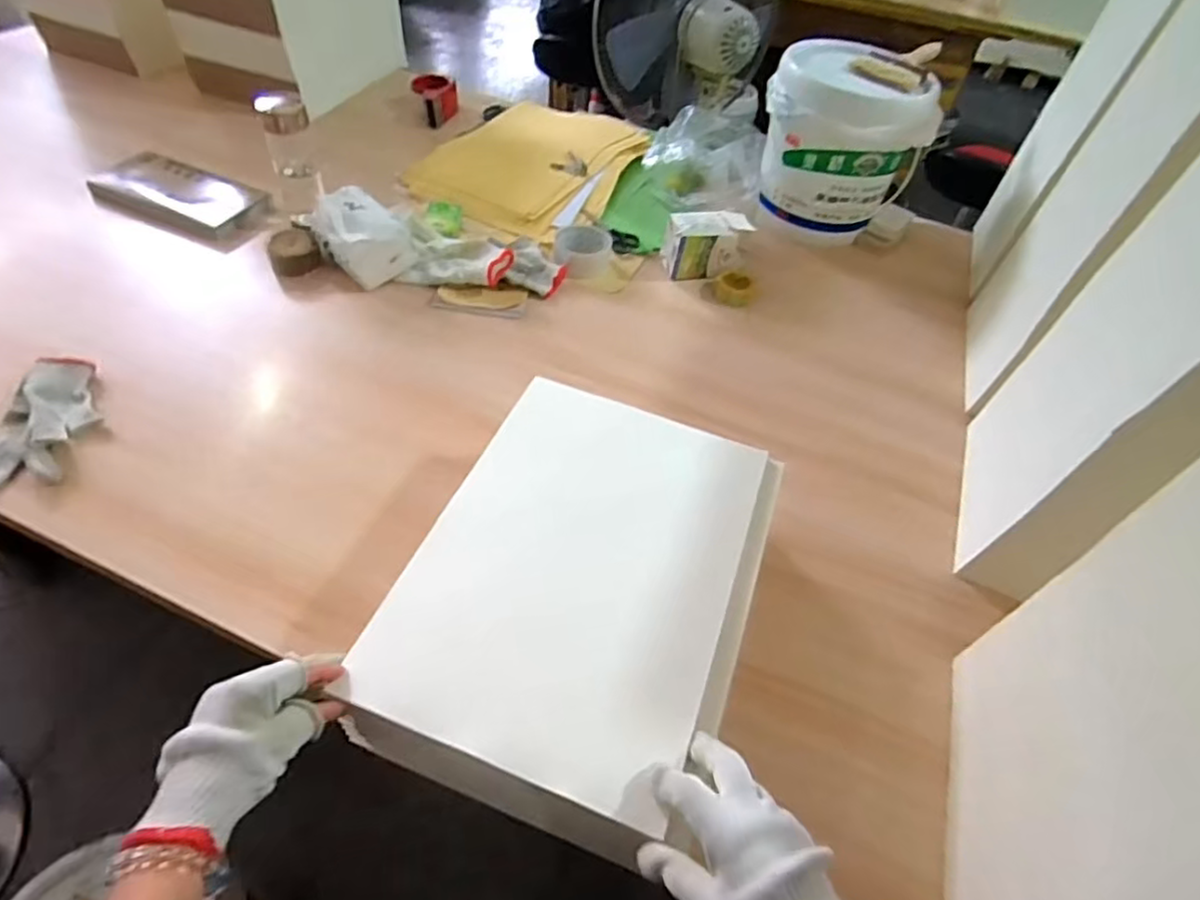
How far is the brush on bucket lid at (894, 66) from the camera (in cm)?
103.5
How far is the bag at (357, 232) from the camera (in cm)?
94.6
